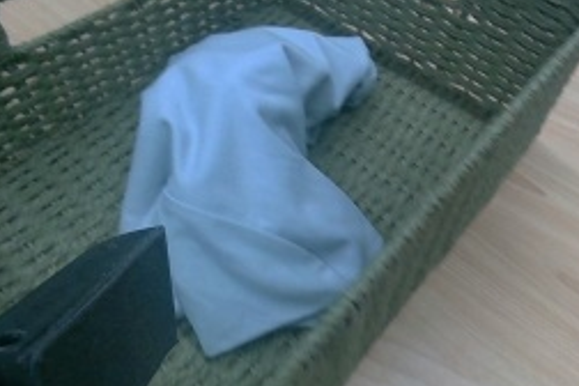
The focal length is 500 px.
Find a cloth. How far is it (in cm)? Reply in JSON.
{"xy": [242, 187], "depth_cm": 24.3}
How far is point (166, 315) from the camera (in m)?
0.088
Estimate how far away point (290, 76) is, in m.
0.273
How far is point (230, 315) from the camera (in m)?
0.249
